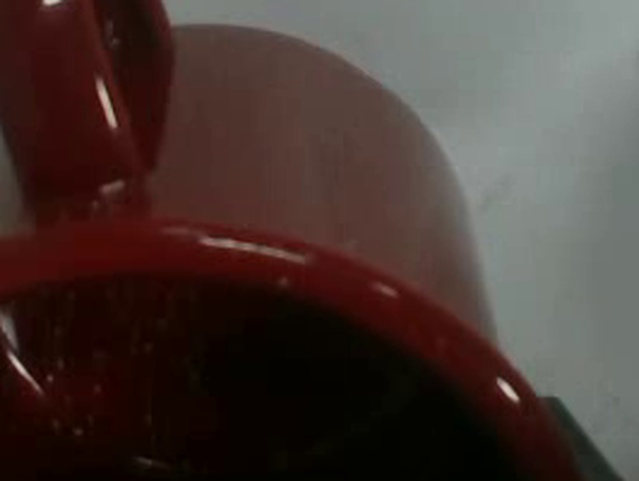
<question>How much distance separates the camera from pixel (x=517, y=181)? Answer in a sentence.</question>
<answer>Relative to the camera, pixel (x=517, y=181) sits at a depth of 11 inches.</answer>
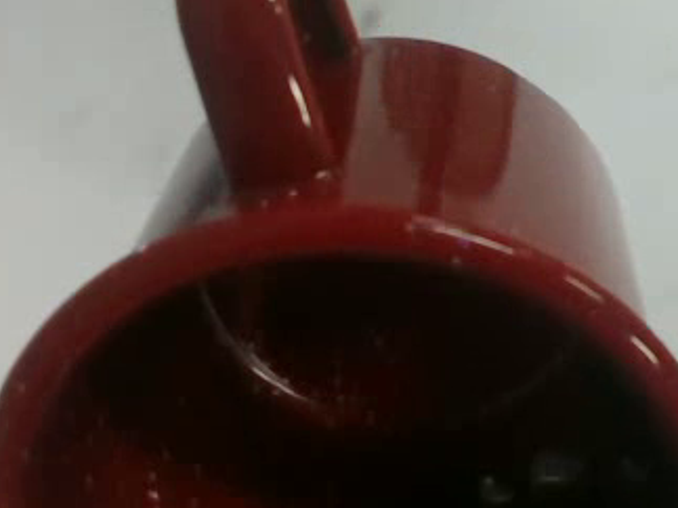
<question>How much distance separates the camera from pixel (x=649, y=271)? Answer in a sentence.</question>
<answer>Relative to the camera, pixel (x=649, y=271) sits at a depth of 16 inches.</answer>
